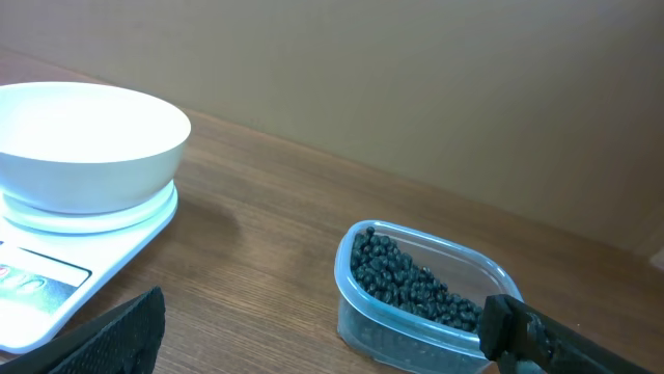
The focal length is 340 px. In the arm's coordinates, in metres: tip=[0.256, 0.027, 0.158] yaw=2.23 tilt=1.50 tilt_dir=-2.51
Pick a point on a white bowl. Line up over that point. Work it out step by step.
White bowl: pixel (93, 136)
Spot straight below the gripper: below the image
Error right in the image ≈ -0.230 m
Error up in the image ≈ 0.270 m
Image right, in the arm's axes = (cos(yaw), sin(yaw)) = (cos(2.23), sin(2.23)) = (-0.612, 0.790)
Image up, in the arm's axes = (-sin(yaw), cos(yaw)) = (-0.790, -0.612)
Move = error right × image right + error up × image up = -0.230 × (-0.612, 0.790) + 0.270 × (-0.790, -0.612) = (-0.073, -0.347) m
New position = tip + move = (0.256, 0.027) + (-0.073, -0.347) = (0.183, -0.320) m
Length of the move = √((-0.073)² + (-0.347)²) = 0.355 m
Lined up to begin with (within 0.02 m)? 0.355 ≥ 0.02, so no
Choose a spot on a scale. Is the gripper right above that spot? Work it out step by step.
Scale: pixel (65, 250)
Spot straight below the gripper: below the image
Error right in the image ≈ -0.175 m
Error up in the image ≈ 0.140 m
Image right, in the arm's axes = (cos(yaw), sin(yaw)) = (cos(2.23), sin(2.23)) = (-0.612, 0.790)
Image up, in the arm's axes = (-sin(yaw), cos(yaw)) = (-0.790, -0.612)
Move = error right × image right + error up × image up = -0.175 × (-0.612, 0.790) + 0.140 × (-0.790, -0.612) = (-0.004, -0.224) m
New position = tip + move = (0.256, 0.027) + (-0.004, -0.224) = (0.252, -0.197) m
Length of the move = √((-0.004)² + (-0.224)²) = 0.224 m
Lined up (within 0.02 m)? 0.224 ≥ 0.02, so no
